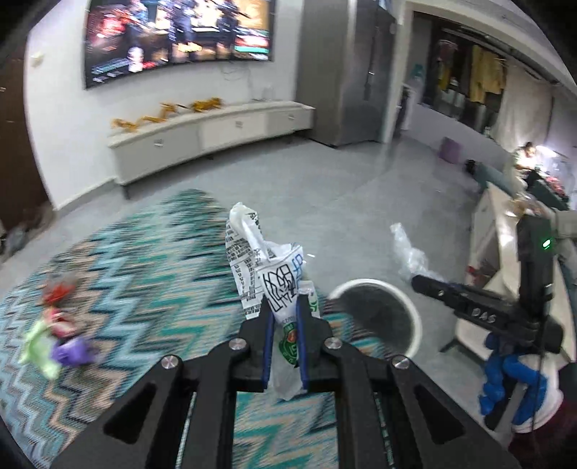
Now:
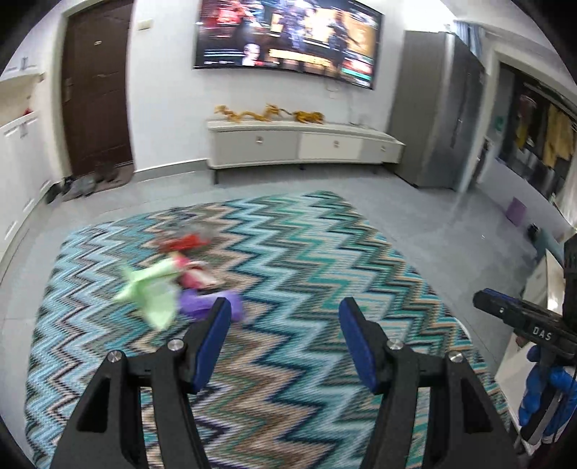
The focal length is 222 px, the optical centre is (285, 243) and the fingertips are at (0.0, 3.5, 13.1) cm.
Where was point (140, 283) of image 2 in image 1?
[31, 343]
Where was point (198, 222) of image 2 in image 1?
[70, 266]
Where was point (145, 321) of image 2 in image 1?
[43, 374]
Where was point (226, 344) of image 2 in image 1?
[91, 384]
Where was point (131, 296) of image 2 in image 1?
[29, 356]
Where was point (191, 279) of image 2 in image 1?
[58, 330]
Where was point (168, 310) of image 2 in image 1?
[52, 362]
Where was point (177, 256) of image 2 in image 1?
[51, 310]
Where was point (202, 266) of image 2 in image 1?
[63, 316]
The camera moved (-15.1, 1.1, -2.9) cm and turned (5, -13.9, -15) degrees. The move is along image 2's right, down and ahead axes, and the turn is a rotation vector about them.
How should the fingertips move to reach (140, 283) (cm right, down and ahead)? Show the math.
In image 1: (31, 343)
Lens distortion: too large to triangulate
Depth by eye: about 20.2 cm
Right of the camera: about -15.8 cm
Down from the camera: about 4.4 cm
Offset = (right, down, depth) - fingertips = (-15.8, 4.4, 20.2) - (0.0, 3.5, 13.1) = (-15.8, 0.9, 7.1) cm
Between the fingers? no
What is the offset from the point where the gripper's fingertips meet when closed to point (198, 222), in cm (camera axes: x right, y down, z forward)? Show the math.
In image 1: (70, 266)
Lens distortion: too large to triangulate
Depth by eye: about 34.4 cm
Right of the camera: about -14.2 cm
Down from the camera: about -3.4 cm
Offset = (right, down, depth) - fingertips = (-14.2, -3.4, 34.4) - (0.0, 3.5, 13.1) = (-14.2, -6.9, 21.3) cm
Between the fingers? no
